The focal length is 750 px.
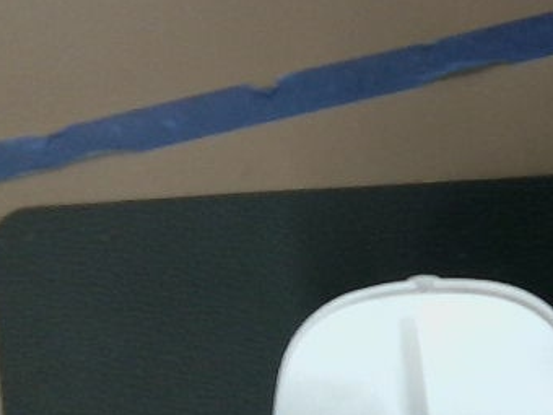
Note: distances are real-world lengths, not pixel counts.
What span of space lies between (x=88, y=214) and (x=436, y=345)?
0.092 m

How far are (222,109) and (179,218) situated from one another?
2.7 centimetres

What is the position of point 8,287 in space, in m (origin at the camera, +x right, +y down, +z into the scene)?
(-0.062, 0.019, 0.184)

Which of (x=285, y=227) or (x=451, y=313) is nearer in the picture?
(x=451, y=313)

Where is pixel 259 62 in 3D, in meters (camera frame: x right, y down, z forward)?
(-0.004, -0.033, 0.178)

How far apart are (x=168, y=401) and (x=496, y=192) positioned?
9.1cm

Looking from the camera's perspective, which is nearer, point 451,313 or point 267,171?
point 451,313

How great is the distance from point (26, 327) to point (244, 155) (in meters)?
0.065

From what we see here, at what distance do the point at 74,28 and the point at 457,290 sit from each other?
0.361 feet

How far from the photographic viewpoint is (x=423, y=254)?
17.2 centimetres

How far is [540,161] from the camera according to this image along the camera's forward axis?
0.169m

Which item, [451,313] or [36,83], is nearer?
[451,313]

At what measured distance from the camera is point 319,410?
0.426 feet

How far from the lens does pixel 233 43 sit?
0.179 m

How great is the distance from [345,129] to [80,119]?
0.201 ft

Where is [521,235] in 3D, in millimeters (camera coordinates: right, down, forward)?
(57, 6, 169)

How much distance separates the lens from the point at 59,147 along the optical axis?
18.3cm

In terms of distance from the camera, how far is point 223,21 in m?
0.179

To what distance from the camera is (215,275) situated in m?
0.178

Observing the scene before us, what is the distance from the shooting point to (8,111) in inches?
7.28

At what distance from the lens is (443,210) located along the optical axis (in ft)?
0.563
